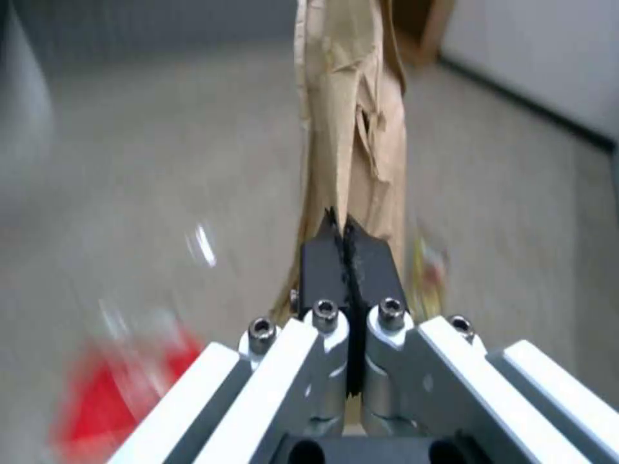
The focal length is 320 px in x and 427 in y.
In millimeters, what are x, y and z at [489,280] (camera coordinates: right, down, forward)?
(383, 76, 666)

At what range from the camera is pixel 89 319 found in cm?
42.4

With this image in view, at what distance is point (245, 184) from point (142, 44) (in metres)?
0.503

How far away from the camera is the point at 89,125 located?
67.3 cm

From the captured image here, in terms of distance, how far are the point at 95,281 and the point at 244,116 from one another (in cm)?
50.6

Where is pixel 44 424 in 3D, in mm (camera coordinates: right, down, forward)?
(-291, 157, 342)

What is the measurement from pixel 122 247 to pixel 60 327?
0.125 metres

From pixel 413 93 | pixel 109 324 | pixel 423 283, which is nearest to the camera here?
pixel 109 324

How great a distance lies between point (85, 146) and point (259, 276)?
1.384ft

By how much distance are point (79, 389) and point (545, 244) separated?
0.988 m

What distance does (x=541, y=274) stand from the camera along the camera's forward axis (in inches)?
28.40

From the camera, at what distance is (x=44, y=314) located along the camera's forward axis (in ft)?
1.356

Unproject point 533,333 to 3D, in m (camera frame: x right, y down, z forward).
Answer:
(0.430, 0.145, 0.600)

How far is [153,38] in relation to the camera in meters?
0.886

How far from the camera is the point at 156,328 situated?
43.7 cm

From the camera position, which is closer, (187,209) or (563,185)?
(187,209)

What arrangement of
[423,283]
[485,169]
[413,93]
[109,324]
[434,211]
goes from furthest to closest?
[413,93]
[485,169]
[434,211]
[423,283]
[109,324]

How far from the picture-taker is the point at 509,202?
0.895 m

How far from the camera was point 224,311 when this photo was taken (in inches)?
18.79

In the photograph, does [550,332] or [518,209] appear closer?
[550,332]

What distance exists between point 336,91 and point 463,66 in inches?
67.45

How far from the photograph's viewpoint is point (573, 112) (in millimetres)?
1378

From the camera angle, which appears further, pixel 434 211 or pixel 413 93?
pixel 413 93
